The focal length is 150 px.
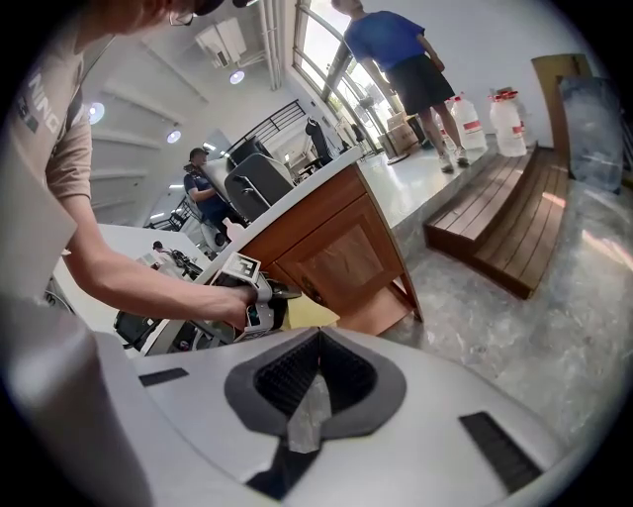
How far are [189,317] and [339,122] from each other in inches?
223.31

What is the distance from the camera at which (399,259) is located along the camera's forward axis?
0.41 m

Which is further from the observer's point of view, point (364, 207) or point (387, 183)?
point (387, 183)

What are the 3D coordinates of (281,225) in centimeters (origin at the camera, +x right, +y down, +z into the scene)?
(-8.7, -6.2, 31.9)

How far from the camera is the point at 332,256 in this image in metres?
0.38

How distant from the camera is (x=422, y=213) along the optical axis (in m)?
0.80

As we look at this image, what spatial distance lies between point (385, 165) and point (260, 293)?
273.2 cm

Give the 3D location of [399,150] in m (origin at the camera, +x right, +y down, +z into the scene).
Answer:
(1.306, -1.725, 2.024)

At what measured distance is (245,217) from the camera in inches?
38.20

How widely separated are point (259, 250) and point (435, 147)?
1491mm

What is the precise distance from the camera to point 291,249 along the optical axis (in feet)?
1.14

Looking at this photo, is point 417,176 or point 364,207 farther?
point 417,176

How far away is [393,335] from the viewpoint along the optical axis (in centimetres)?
64.6

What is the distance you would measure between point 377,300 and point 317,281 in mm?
462

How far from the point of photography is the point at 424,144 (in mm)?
1665

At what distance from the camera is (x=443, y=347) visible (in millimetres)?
462

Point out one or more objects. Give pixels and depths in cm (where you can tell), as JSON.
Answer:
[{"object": "low wooden platform", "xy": [498, 233]}, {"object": "cloth", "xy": [311, 315], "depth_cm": 34.7}, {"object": "cabinet", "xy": [340, 248], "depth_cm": 37.3}, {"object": "standing person", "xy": [402, 50]}]

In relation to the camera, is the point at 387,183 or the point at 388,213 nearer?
the point at 388,213
